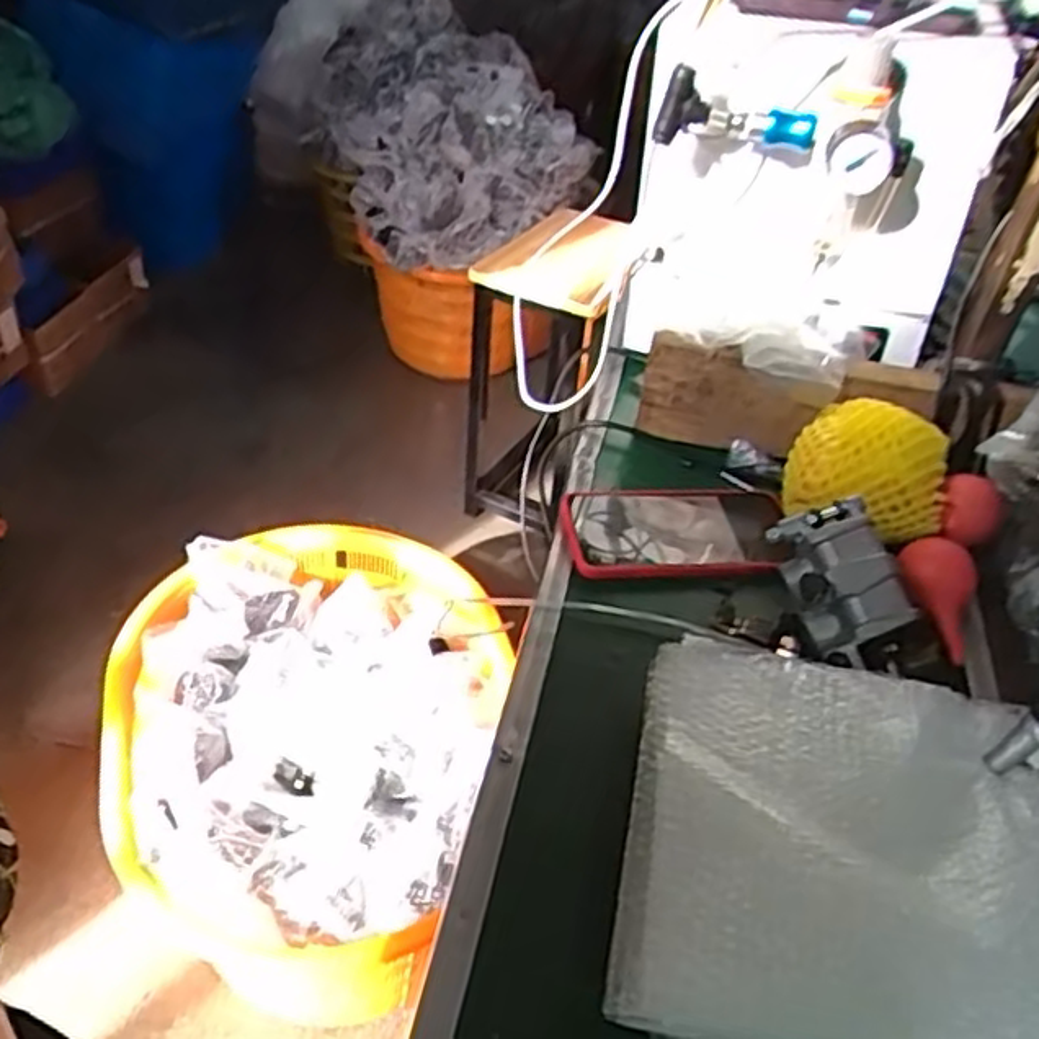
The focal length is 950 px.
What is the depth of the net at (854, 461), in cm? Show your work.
Endpoints: (782, 471), (946, 470)
Actual size: about 11.1 cm
Size in the image = sqrt((946 - 782)^2 + (471 - 470)^2) = 164 px
Depth = focal length * actual size / size in the image = 950 * 11.1 / 164 = 64.3 cm
